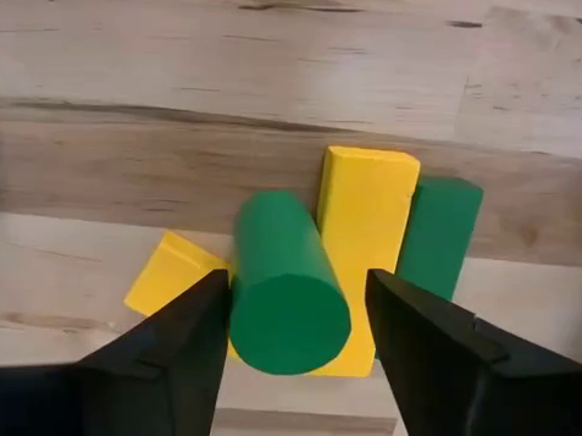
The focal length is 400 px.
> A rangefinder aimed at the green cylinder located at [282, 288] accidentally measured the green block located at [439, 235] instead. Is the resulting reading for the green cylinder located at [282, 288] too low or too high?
Too high.
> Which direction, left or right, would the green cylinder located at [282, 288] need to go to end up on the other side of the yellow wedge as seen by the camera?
Left.
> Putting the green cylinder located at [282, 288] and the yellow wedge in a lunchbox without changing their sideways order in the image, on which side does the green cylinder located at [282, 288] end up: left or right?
Right.
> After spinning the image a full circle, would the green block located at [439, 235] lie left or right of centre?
Right.
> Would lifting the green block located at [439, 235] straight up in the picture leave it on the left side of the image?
No.
